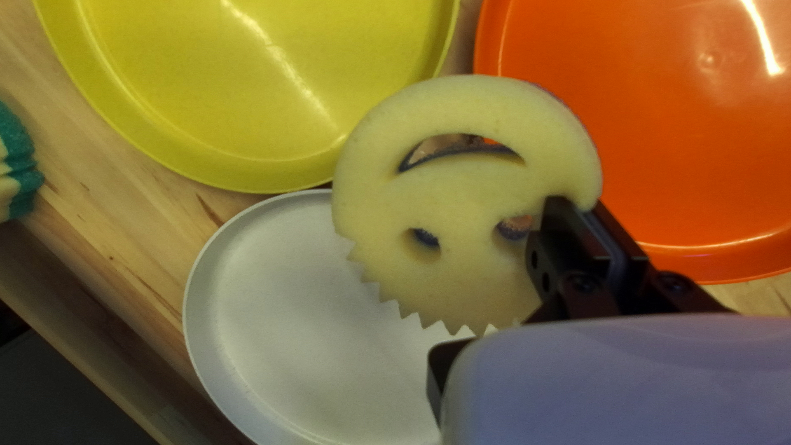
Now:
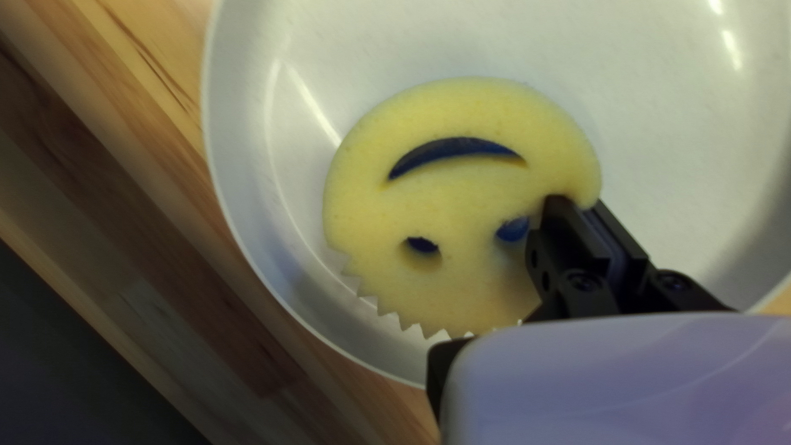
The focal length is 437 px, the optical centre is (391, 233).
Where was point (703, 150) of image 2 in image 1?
hidden
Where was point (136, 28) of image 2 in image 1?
[155, 289]
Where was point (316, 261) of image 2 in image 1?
[258, 400]
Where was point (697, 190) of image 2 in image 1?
hidden
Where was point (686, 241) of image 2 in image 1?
hidden
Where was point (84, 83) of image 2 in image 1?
[132, 312]
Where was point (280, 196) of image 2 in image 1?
[235, 368]
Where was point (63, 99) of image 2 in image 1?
[121, 319]
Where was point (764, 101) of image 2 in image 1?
hidden
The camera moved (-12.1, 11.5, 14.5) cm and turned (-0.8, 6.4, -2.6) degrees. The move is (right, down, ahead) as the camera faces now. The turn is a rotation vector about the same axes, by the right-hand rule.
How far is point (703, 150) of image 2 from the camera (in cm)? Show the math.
Match in image 1: hidden, so can't triangulate
Depth by eye ≈ 18.2 cm
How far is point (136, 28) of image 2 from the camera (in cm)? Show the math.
Match in image 1: (155, 289)
Lens distortion: small
Without the rotation = (155, 289) rotated by (0.8, -6.4, 2.6) degrees = (86, 274)
Parallax in y = 274 − 28 = 246 px
Pixels from centre = 274 − 233 = 41 px
Depth = (focal length × move down − pixels from centre × move ahead) ÷ parallax = (437 × 11.5 − 41 × 14.5) ÷ 246 = (5025.5 − 594.5) ÷ 246 = 4431 ÷ 246 = 18.0 cm
